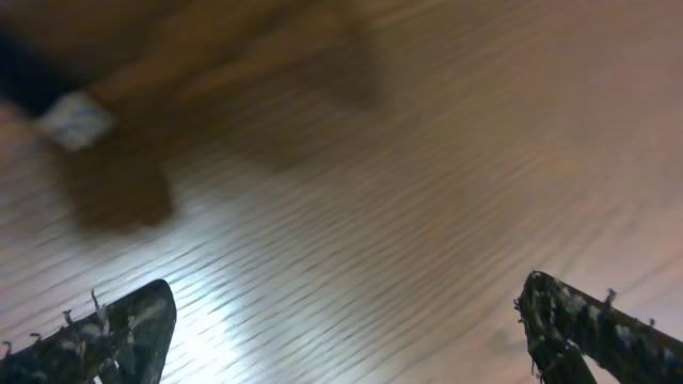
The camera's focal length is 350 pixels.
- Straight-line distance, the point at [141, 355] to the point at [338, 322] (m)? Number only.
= 0.091
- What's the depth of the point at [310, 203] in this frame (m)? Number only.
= 0.140
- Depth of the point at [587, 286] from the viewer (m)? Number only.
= 0.228
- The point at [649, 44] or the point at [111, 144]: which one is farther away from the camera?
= point at [649, 44]
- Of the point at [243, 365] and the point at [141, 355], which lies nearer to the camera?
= point at [141, 355]
